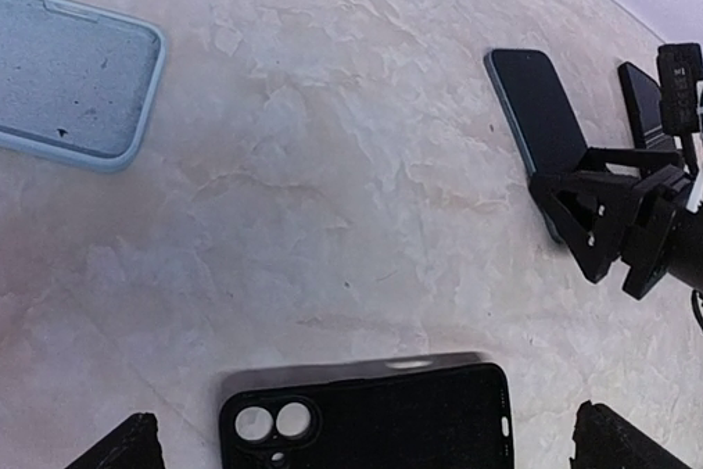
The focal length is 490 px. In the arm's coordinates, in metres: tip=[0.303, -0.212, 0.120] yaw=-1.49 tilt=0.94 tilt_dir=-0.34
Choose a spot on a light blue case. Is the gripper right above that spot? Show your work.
Light blue case: pixel (50, 78)
Where the gripper would land: (236, 412)
Offset right in the image ≈ -0.100 m
Offset up in the image ≈ 0.135 m
Image right, in the arm's axes = (cos(yaw), sin(yaw)) = (cos(-1.49), sin(-1.49)) = (0.081, -0.997)
Image up, in the arm's axes = (-sin(yaw), cos(yaw)) = (0.997, 0.081)
Move = offset right × image right + offset up × image up = -0.100 × (0.081, -0.997) + 0.135 × (0.997, 0.081) = (0.126, 0.111) m
Target = tip + move = (0.303, -0.212) + (0.126, 0.111) = (0.429, -0.101) m
Distance to move = √(0.126² + 0.111²) = 0.168 m
Lined up (within 0.02 m)? 0.168 ≥ 0.02, so no
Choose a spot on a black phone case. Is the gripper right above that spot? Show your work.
Black phone case: pixel (398, 453)
Where the gripper would land: (236, 412)
Offset right in the image ≈ 0.077 m
Offset up in the image ≈ -0.022 m
Image right, in the arm's axes = (cos(yaw), sin(yaw)) = (cos(-1.49), sin(-1.49)) = (0.081, -0.997)
Image up, in the arm's axes = (-sin(yaw), cos(yaw)) = (0.997, 0.081)
Move = offset right × image right + offset up × image up = 0.077 × (0.081, -0.997) + (-0.022) × (0.997, 0.081) = (-0.016, -0.079) m
Target = tip + move = (0.303, -0.212) + (-0.016, -0.079) = (0.287, -0.291) m
Distance to move = √((-0.016)² + (-0.079)²) = 0.081 m
Lined up (within 0.02 m)? 0.081 ≥ 0.02, so no
